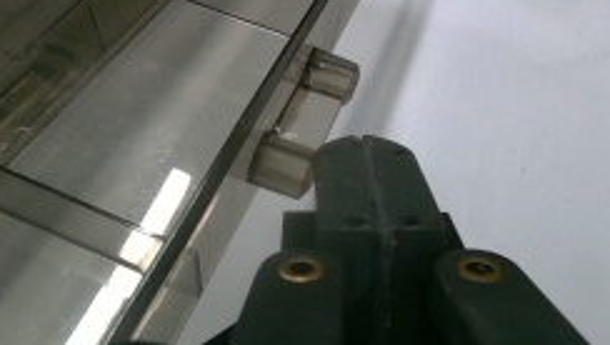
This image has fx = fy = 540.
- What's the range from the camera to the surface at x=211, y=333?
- I'd say 0.11 meters.
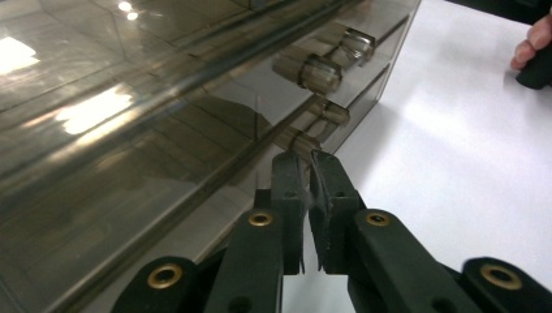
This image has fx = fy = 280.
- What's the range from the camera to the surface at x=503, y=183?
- I'd say 0.18 meters.
